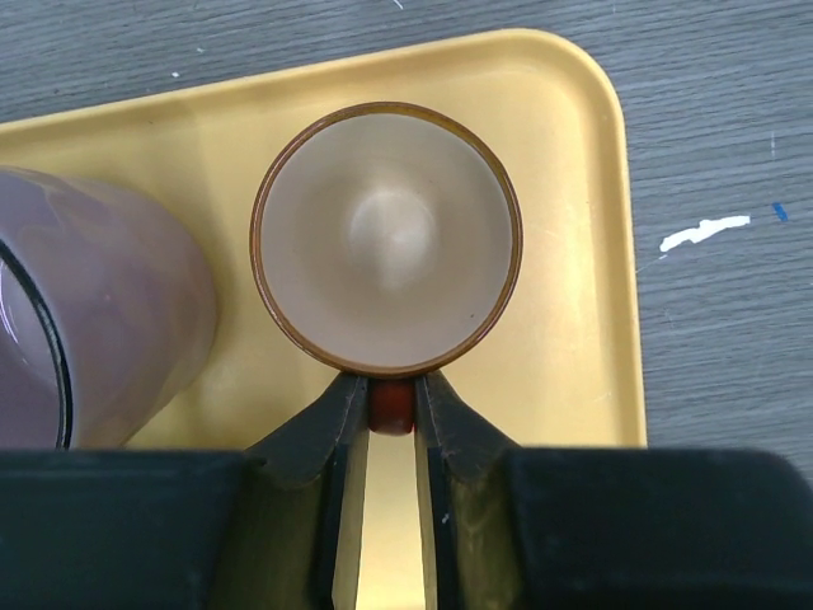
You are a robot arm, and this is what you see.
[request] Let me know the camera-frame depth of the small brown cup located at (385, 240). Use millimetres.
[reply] 126 millimetres
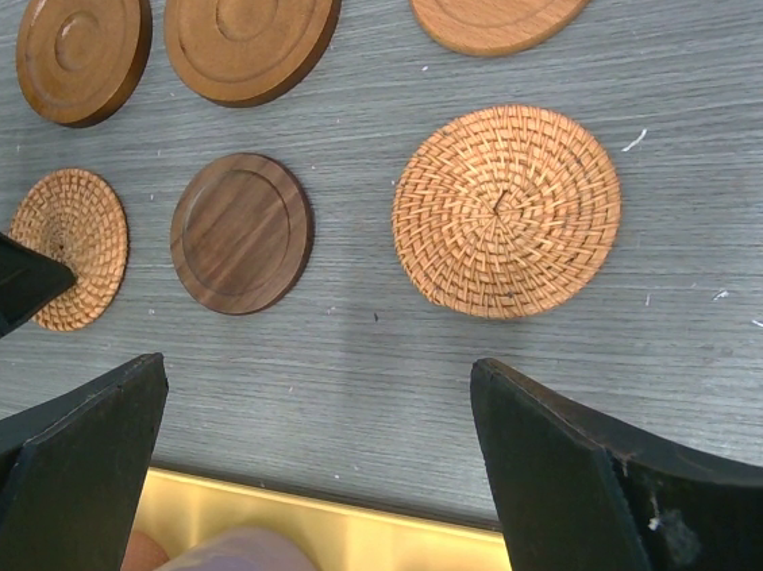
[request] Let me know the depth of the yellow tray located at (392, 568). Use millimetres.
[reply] 256 millimetres
